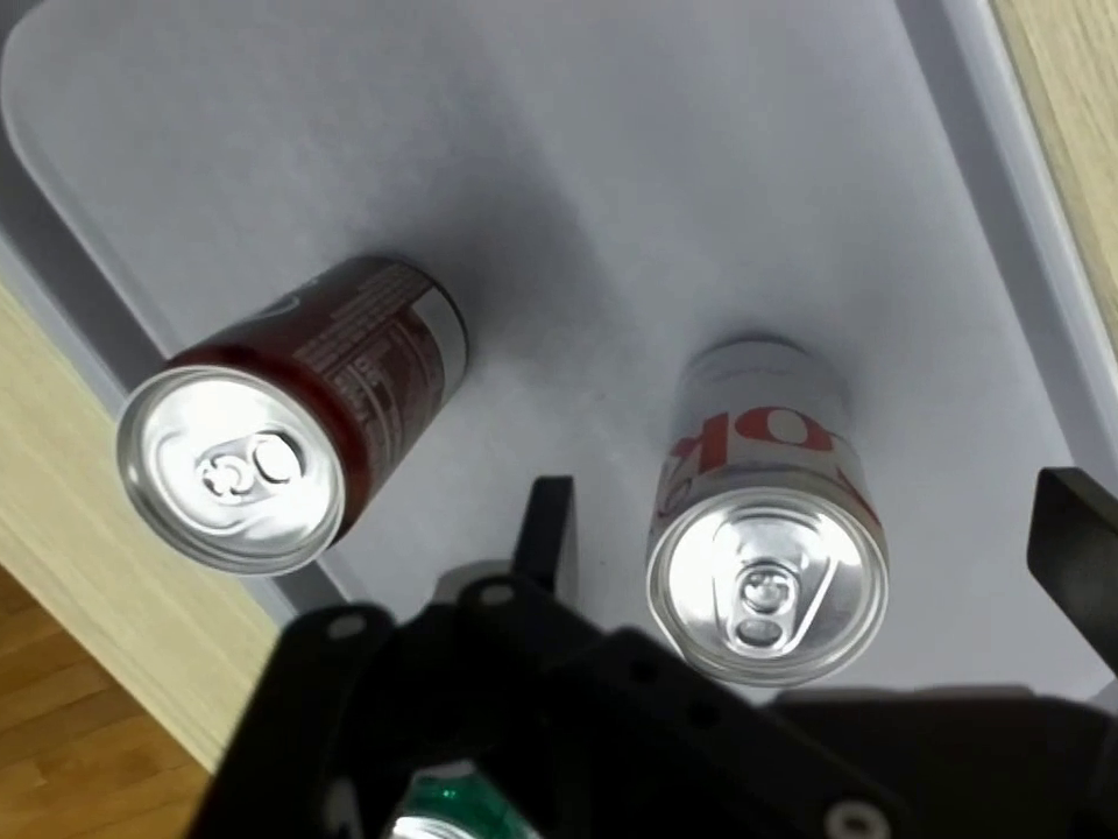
Input: How wide is the can seen at (277,421) where the fingers would close on it, in inches?
Output: 2.0 inches
Input: How far away does the can seen at (277,421) sit from the point where this was shot, in inches?
Output: 7.5 inches
